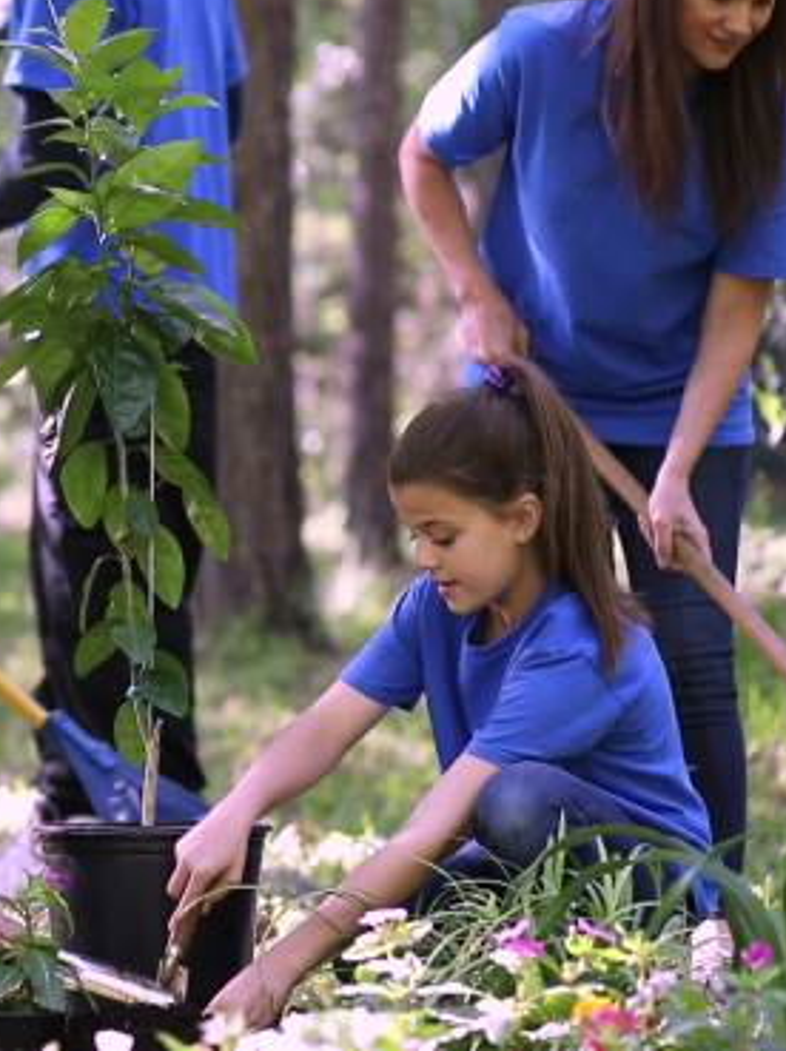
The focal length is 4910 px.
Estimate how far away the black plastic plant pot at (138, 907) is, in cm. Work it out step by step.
Opposite edges: (39, 836), (267, 836)
True size ~ 31.8 cm
Apparent size = 267 - 39 = 228 px
Distance from the camera = focal length * true size / apparent size = 4910 * 31.8 / 228 = 684.8 cm
